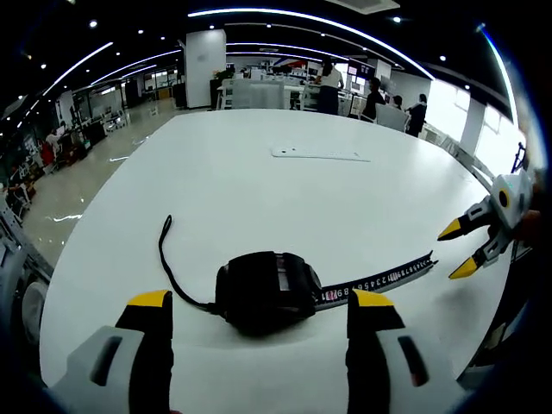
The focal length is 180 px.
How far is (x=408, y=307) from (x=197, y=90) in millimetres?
5531

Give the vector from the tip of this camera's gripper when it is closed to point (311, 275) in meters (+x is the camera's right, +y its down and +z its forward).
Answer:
(0.030, -0.007, 0.017)

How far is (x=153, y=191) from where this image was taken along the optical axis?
0.306 meters

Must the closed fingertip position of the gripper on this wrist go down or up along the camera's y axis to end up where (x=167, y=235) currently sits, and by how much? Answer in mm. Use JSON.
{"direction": "up", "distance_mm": 22}

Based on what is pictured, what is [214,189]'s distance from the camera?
320 mm

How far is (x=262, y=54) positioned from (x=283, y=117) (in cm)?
574.3

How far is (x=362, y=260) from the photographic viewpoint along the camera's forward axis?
0.221 meters

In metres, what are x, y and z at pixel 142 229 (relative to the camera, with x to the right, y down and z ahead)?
(-0.196, 0.031, 0.235)

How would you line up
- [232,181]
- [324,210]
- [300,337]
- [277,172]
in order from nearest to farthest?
[300,337]
[324,210]
[232,181]
[277,172]

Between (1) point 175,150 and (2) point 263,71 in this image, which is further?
(2) point 263,71

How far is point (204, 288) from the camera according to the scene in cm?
18.4

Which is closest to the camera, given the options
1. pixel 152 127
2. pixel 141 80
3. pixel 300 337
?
pixel 300 337

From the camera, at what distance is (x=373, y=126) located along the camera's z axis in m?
0.905

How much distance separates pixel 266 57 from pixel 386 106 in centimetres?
526.5

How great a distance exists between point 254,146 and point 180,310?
1.398ft

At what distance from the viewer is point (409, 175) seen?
1.462 feet

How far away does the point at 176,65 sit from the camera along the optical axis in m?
3.721

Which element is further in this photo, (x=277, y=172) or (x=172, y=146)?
(x=172, y=146)

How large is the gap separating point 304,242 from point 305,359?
0.493ft

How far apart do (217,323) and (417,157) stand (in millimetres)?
956

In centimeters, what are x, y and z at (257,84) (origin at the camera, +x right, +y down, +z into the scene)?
(-9.4, -107.1, 130.7)

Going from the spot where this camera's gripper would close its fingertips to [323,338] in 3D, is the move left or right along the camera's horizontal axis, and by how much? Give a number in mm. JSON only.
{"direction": "right", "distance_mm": 53}

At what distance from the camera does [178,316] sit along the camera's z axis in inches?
6.07

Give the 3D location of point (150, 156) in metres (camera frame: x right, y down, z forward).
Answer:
(-0.334, -0.150, 0.425)

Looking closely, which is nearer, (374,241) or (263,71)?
(374,241)

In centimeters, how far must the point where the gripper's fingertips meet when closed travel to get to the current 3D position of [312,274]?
3.8

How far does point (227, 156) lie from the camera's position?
419mm
